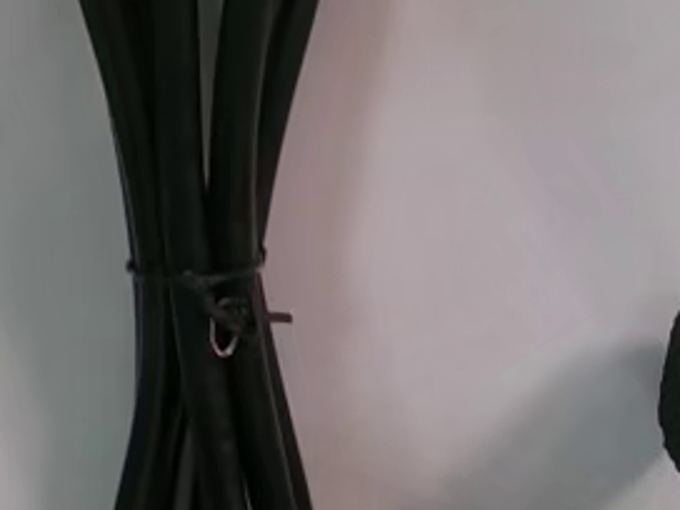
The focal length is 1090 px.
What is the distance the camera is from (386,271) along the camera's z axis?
0.583 ft

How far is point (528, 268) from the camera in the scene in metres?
0.171

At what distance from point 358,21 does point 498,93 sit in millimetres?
25

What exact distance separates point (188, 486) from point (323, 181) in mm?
54

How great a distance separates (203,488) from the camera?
0.147 metres

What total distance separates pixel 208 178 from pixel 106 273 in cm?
5.6

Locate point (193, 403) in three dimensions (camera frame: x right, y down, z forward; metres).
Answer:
(-0.020, 0.020, 0.145)

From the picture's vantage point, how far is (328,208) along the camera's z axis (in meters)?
0.178

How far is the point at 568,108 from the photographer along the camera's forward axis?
0.164m

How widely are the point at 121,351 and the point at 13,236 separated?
3.0 cm

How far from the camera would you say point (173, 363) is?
0.498 feet

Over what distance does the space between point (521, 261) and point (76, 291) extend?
0.081 meters

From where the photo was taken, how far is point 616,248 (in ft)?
0.545

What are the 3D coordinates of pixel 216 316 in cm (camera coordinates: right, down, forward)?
(-1.7, 0.8, 14.4)

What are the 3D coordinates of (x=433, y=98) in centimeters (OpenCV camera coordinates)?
(1.4, -2.4, 17.0)

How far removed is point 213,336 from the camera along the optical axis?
0.145m

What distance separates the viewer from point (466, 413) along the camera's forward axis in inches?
7.03

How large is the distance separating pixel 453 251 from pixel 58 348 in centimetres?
7.8
